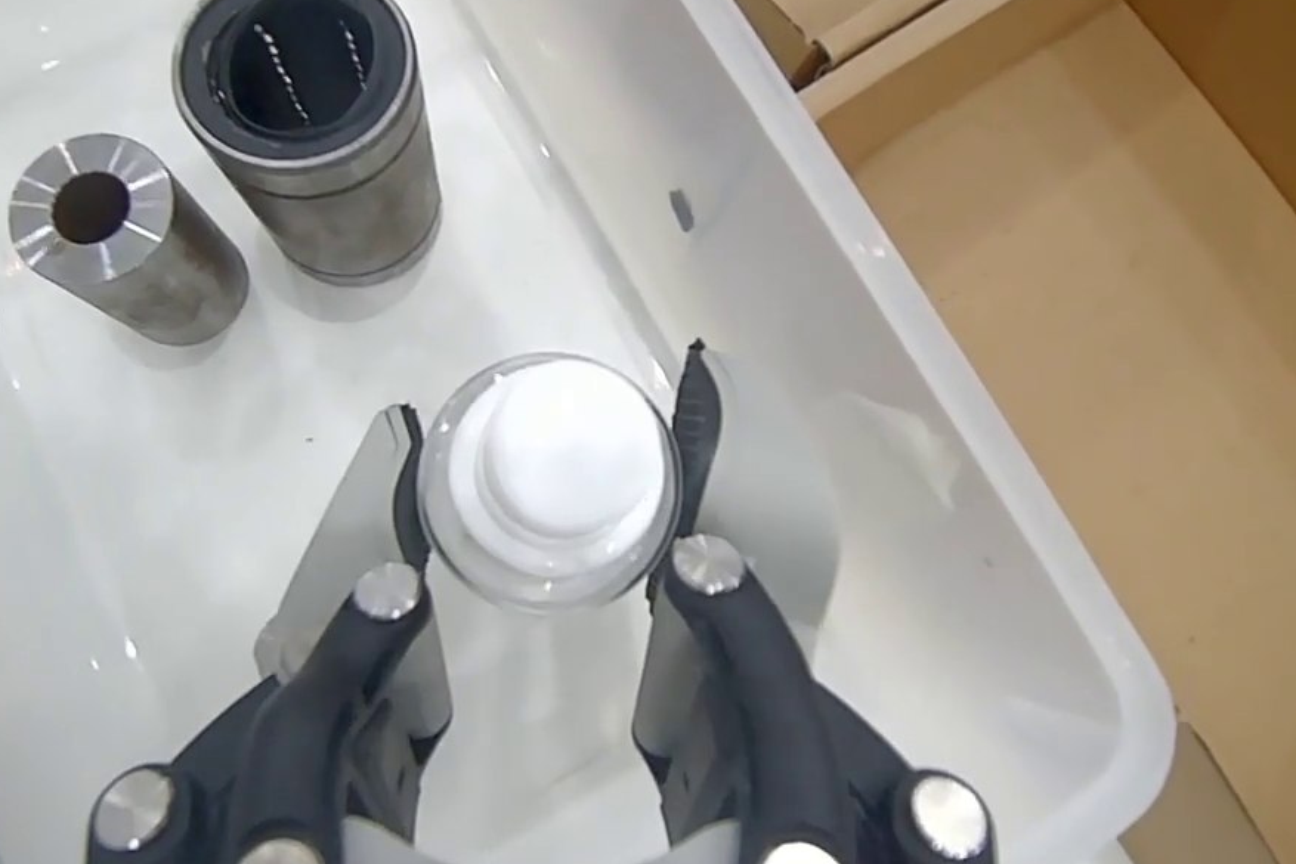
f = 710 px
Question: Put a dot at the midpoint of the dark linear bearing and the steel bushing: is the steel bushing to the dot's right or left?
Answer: left

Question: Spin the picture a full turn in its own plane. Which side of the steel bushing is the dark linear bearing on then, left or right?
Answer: right

